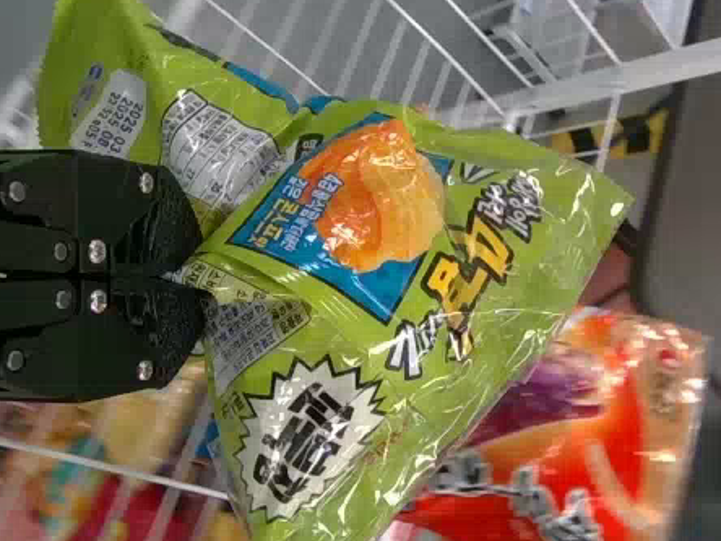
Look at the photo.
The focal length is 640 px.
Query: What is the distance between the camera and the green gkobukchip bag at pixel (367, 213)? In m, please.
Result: Approx. 0.154 m.
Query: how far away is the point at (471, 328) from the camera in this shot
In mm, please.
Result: Approx. 171 mm.
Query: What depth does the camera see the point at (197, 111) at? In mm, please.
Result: Approx. 167 mm.
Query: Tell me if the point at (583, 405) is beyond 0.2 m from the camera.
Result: Yes.
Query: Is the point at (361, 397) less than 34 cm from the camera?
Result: Yes.
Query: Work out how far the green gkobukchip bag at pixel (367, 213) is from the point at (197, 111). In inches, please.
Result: Approx. 2.1 in.
